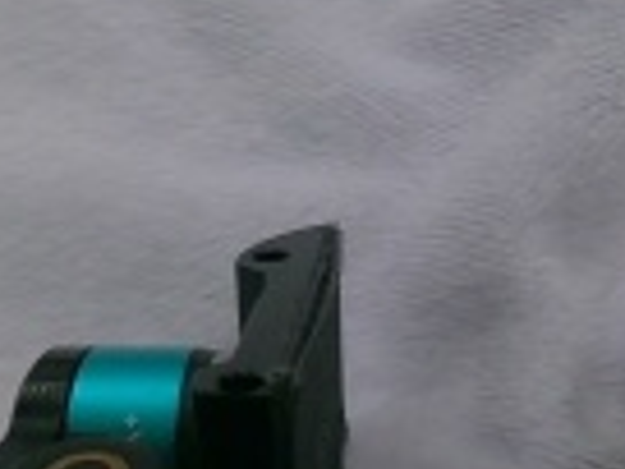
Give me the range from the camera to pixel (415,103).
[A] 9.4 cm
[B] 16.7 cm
B
